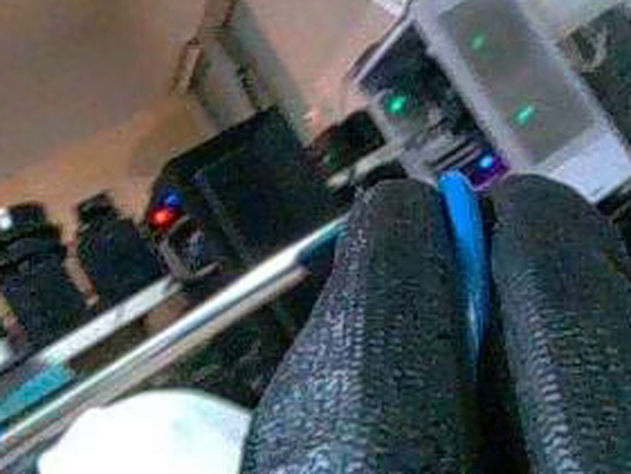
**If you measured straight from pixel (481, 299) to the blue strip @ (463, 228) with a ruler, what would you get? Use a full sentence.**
A string stretched from pixel (481, 299) to the blue strip @ (463, 228) would measure 0.008 metres.

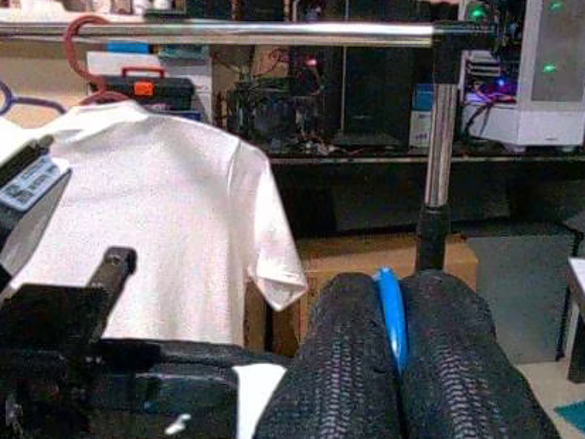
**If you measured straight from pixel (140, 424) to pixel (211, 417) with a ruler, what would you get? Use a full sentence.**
A string stretched from pixel (140, 424) to pixel (211, 417) would measure 0.024 metres.

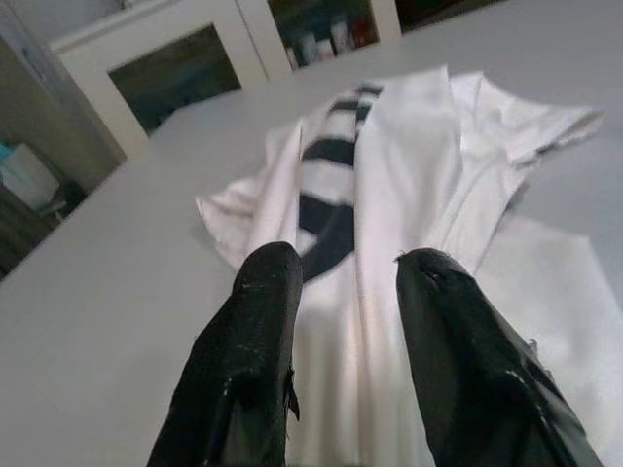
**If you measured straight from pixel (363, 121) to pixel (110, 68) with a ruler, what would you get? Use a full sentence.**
A string stretched from pixel (363, 121) to pixel (110, 68) would measure 0.793 metres.

